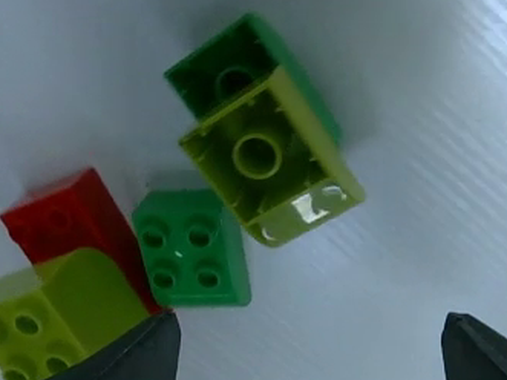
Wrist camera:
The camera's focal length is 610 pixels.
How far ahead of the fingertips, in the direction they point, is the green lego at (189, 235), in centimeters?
Something like 5.3 centimeters.
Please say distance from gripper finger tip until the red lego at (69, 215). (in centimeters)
About 10.2 centimeters.
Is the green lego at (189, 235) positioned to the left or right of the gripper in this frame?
Left for the green lego at (189, 235).
